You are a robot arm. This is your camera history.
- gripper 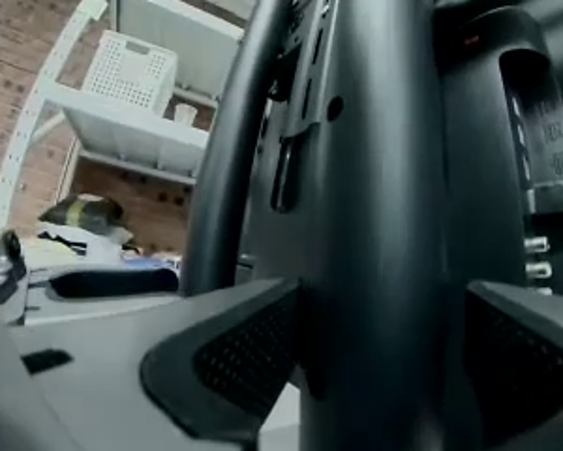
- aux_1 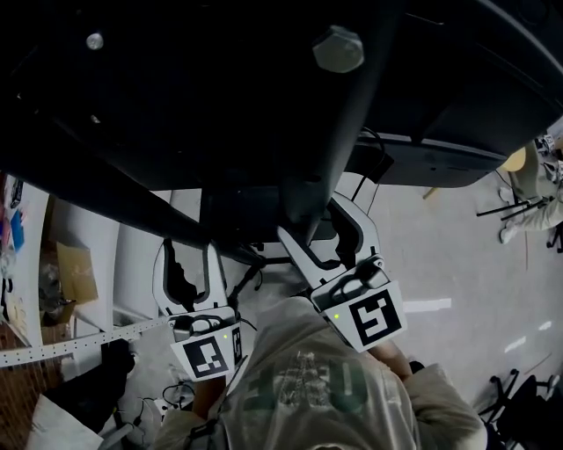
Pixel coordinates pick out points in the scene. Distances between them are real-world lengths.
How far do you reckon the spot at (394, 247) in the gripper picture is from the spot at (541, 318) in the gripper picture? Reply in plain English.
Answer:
The actual distance between the spot at (394, 247) in the gripper picture and the spot at (541, 318) in the gripper picture is close to 5.1cm.
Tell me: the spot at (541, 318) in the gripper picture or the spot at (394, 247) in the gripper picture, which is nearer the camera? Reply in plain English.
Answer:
Between the spot at (394, 247) in the gripper picture and the spot at (541, 318) in the gripper picture, the nearer to the camera turns out to be the spot at (541, 318) in the gripper picture.
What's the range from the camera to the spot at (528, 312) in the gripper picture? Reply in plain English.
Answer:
The spot at (528, 312) in the gripper picture lies at roughly 5.4cm from the camera.
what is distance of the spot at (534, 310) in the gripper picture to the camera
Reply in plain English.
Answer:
Seen from the camera, the spot at (534, 310) in the gripper picture lies at a depth of 5.3cm.
